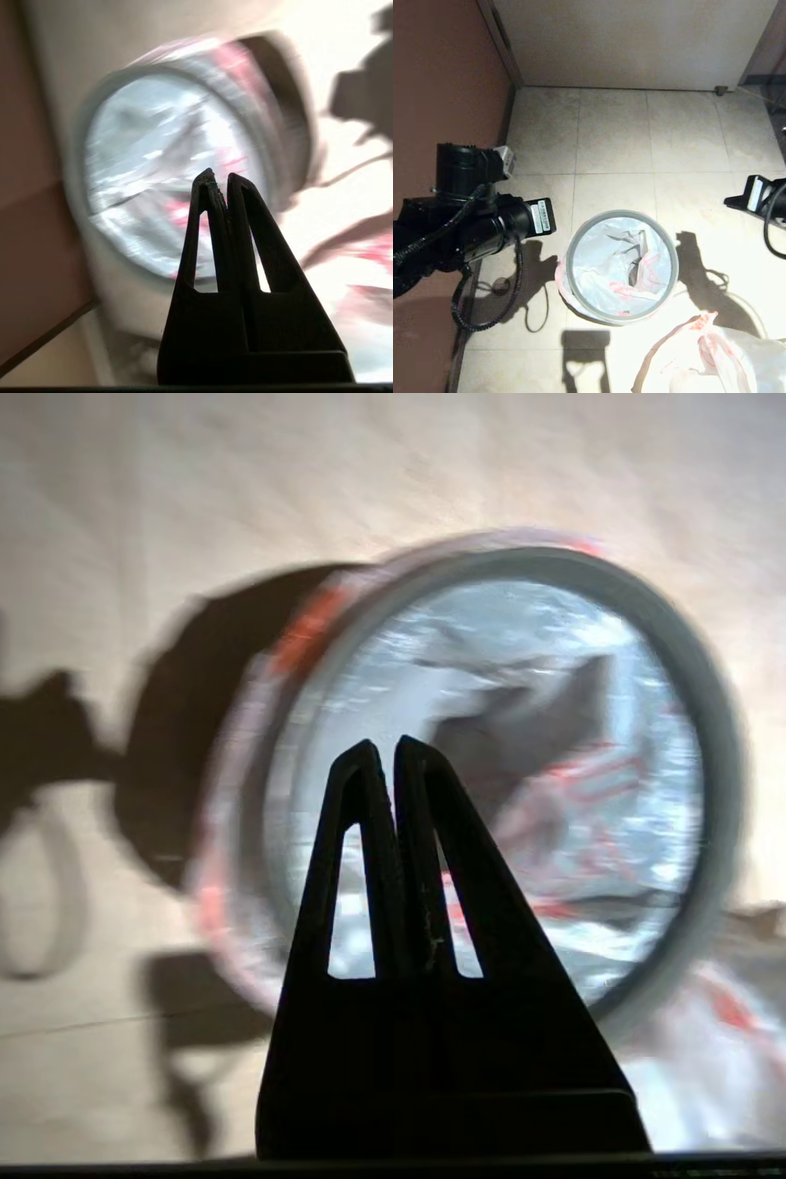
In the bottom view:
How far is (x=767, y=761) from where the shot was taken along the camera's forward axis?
0.741 meters

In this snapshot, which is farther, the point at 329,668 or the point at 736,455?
the point at 736,455

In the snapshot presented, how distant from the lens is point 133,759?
54.1cm

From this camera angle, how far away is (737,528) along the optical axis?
696mm

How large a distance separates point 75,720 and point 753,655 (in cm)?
62.7

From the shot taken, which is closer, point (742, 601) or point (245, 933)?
point (245, 933)

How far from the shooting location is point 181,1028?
0.576 m

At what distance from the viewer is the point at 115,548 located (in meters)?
0.516

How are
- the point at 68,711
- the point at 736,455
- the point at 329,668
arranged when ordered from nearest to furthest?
the point at 329,668 < the point at 68,711 < the point at 736,455

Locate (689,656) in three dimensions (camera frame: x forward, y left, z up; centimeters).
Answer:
(37.2, -14.8, 6.5)

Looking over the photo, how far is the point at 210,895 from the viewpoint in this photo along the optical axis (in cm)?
32.2

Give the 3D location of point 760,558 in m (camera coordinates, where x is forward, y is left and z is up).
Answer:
(0.708, -0.346, 0.216)

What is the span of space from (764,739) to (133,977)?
25.13 inches

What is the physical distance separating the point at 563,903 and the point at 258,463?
400 millimetres

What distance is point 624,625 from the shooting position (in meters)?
0.363

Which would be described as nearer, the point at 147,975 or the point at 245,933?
the point at 245,933

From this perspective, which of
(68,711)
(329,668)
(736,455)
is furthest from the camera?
(736,455)

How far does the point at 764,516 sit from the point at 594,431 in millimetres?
196

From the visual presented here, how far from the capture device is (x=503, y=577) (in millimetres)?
337

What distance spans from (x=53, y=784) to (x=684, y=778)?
43.6 centimetres

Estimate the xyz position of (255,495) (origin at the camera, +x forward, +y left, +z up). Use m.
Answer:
(0.546, 0.109, 0.227)

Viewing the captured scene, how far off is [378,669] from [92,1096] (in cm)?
45.1

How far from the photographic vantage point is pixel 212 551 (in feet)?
1.773
